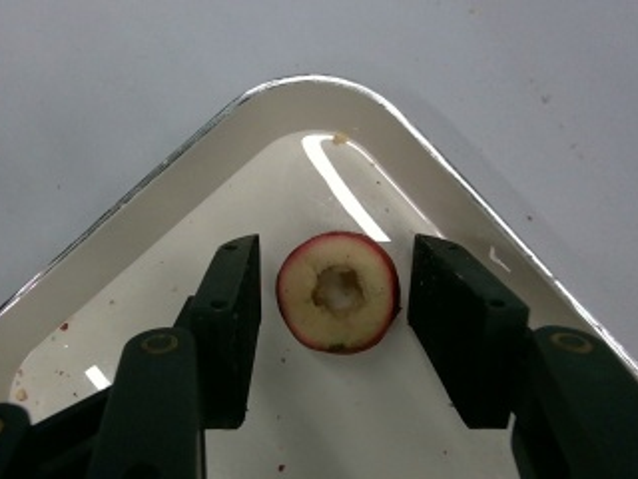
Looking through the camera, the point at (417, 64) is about 124 mm away.
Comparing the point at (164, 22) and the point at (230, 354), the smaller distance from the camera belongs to the point at (230, 354).
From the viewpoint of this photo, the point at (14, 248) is 131 mm away.
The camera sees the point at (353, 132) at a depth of 118 mm.
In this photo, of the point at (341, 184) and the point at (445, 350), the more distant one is the point at (341, 184).
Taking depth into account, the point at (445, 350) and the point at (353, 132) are 63 mm apart.
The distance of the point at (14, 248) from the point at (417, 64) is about 135 mm.
